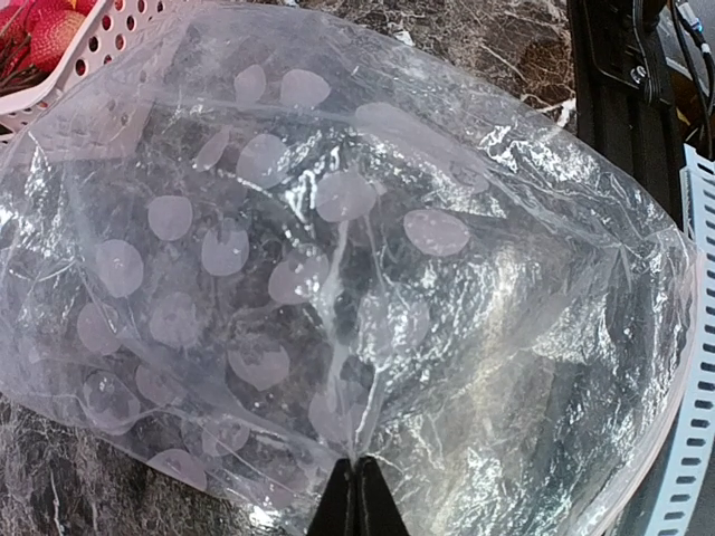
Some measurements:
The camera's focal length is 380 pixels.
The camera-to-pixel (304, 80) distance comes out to 0.19 metres.
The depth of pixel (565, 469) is 0.14 metres.
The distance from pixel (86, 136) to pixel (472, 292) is 0.22 metres.
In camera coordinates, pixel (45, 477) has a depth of 0.16 metres.
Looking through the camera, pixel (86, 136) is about 0.18 metres away.
